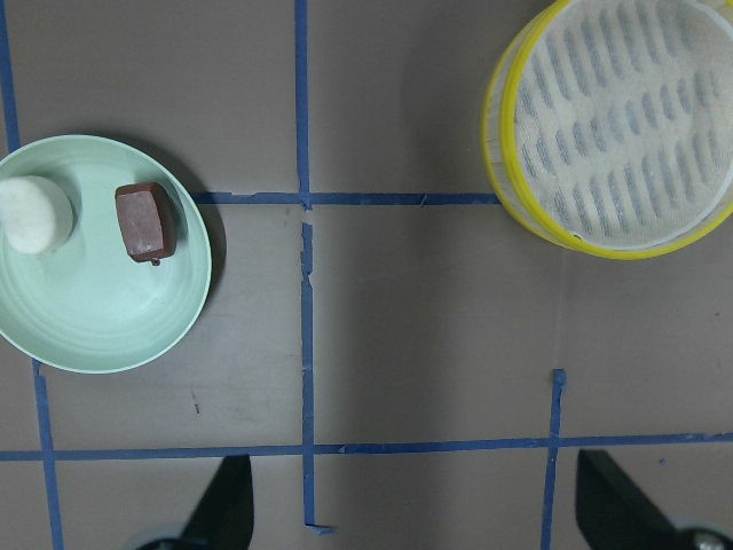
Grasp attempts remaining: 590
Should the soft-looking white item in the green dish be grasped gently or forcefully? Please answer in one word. Gently
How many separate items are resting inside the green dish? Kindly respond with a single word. Two
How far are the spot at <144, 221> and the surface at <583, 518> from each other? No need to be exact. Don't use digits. thirty-eight centimetres
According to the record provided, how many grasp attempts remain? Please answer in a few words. 590 grasp attempts
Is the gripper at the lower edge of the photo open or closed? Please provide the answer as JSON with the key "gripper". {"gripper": "open"}
